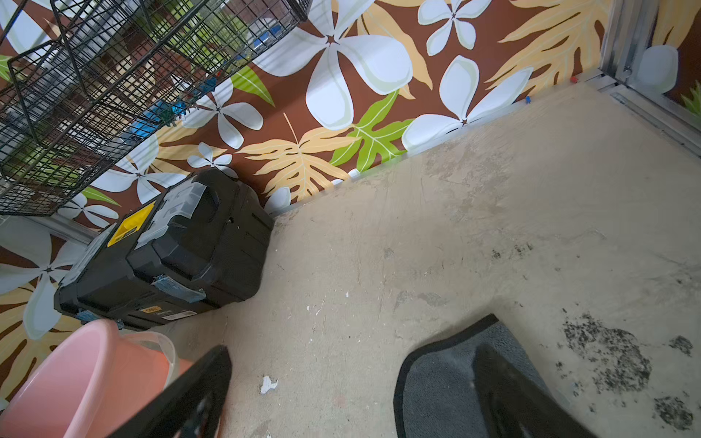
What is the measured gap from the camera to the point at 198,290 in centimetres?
41.4

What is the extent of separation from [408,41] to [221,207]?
1.317 ft

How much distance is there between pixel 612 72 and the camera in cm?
38.0

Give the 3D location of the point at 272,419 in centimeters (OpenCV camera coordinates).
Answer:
(-10.2, 24.7, 32.3)

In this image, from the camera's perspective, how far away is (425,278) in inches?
12.80

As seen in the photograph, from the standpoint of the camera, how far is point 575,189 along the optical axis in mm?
295

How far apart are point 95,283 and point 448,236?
0.59m

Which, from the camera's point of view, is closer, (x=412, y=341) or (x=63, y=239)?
(x=412, y=341)

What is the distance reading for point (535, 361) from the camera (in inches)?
9.07

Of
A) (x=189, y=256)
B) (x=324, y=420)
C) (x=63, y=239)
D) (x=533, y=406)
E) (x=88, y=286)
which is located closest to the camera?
(x=533, y=406)

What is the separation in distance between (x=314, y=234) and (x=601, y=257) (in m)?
0.40

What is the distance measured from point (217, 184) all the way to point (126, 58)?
8.35 inches

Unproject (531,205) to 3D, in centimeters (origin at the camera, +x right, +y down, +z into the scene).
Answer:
(22.9, -1.5, 31.0)

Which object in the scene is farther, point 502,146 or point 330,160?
point 330,160

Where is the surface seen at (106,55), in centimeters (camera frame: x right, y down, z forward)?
(-36.1, -22.6, 36.3)

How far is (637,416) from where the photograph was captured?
186mm

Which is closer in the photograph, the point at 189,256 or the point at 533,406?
the point at 533,406

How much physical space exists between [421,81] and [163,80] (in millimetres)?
429

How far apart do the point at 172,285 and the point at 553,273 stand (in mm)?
518

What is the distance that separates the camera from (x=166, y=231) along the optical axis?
36.6cm

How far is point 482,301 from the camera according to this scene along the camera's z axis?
11.00 inches

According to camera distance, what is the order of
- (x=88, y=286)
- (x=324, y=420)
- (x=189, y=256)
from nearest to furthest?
(x=324, y=420)
(x=189, y=256)
(x=88, y=286)

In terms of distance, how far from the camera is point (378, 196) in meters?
0.45
